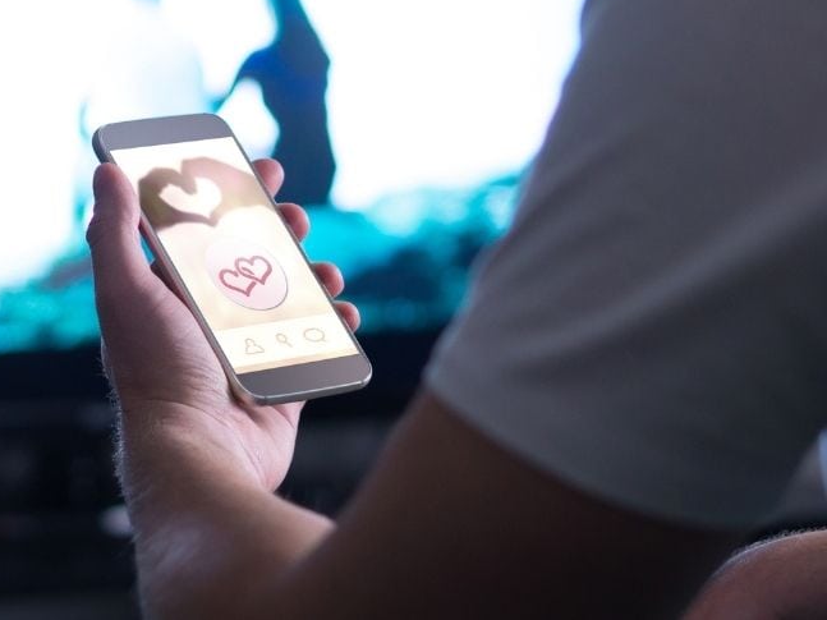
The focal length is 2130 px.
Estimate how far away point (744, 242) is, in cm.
53.6
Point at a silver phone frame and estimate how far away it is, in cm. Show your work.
Pixel: (210, 132)
Endpoints: (138, 122), (317, 395)
Apparent size = sqrt((317 - 138)**2 + (395 - 122)**2) = 326 px
True size ~ 13.6 cm
Depth = focal length * true size / apparent size = 2130 * 13.6 / 326 = 88.9 cm
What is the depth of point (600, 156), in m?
0.541
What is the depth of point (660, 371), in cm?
54.0
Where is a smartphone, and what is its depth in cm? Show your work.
Pixel: (235, 260)
Endpoints: (143, 119), (322, 395)
Apparent size = sqrt((322 - 143)**2 + (395 - 119)**2) = 329 px
True size ~ 12.9 cm
Depth = focal length * true size / apparent size = 2130 * 12.9 / 329 = 83.5 cm
